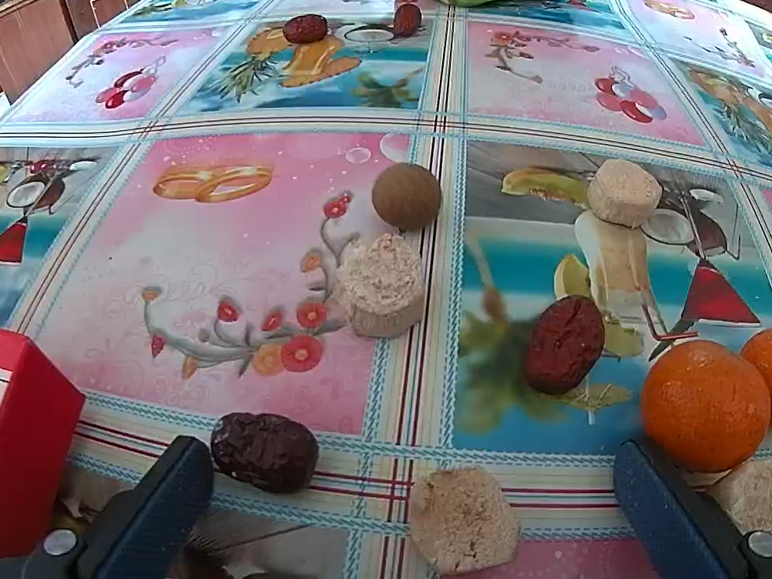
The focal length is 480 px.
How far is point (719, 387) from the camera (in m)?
0.091
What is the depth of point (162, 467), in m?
0.087
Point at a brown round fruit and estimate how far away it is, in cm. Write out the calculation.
Location: (406, 195)
Edges: (371, 196), (441, 196)
Apparent size = 441 − 371 = 70 px
Physical size ≈ 2.2 cm
Depth = focal length × physical size / apparent size = 480 × 2.2 / 70 = 15.1 cm
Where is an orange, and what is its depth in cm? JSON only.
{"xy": [706, 407], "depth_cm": 9.1}
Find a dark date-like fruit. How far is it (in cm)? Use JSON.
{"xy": [269, 453], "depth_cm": 10.0}
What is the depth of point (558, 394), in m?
0.122
